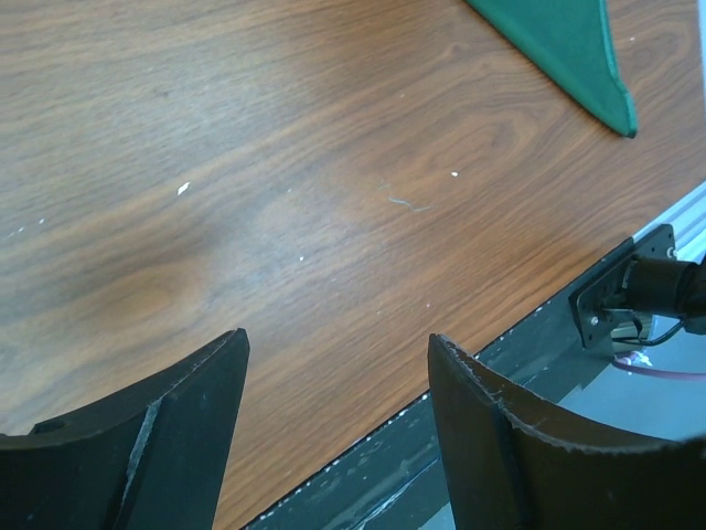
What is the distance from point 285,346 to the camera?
0.995 feet

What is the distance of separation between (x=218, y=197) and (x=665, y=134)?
538 mm

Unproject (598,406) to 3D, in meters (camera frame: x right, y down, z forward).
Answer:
(0.283, 0.164, 0.507)

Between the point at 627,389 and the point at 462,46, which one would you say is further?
the point at 627,389

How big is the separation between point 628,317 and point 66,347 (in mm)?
527

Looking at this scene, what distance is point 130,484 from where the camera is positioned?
0.070m

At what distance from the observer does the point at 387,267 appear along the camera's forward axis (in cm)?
33.9

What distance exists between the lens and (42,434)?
63 millimetres

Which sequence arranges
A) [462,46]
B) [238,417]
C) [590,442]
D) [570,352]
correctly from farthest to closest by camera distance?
1. [570,352]
2. [462,46]
3. [238,417]
4. [590,442]

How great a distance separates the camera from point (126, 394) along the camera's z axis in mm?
88

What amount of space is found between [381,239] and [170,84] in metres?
0.174

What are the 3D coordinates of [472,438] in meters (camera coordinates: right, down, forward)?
(0.024, 0.036, 0.091)

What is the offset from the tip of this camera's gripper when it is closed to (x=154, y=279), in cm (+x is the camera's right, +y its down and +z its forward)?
(-11.5, -1.8, 10.8)

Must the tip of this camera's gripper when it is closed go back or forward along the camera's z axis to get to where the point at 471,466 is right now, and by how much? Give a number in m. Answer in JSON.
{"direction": "back", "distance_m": 0.056}

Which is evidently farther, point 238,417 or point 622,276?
point 622,276

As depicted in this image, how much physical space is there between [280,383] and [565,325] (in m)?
0.315

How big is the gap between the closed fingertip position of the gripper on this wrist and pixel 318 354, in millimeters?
175

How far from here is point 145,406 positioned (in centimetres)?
8.0

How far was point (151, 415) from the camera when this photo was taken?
0.255 feet

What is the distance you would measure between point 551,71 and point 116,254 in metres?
0.392

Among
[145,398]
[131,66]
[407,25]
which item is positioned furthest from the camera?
[407,25]

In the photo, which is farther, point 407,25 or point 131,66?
point 407,25

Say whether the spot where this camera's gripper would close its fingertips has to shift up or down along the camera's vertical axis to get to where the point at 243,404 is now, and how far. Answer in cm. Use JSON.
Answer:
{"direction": "down", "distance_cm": 6.8}

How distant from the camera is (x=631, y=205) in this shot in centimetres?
50.0

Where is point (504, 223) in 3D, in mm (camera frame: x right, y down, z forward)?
(134, -42, 398)

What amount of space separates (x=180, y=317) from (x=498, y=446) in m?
0.234

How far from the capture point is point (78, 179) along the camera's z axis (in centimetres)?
23.1
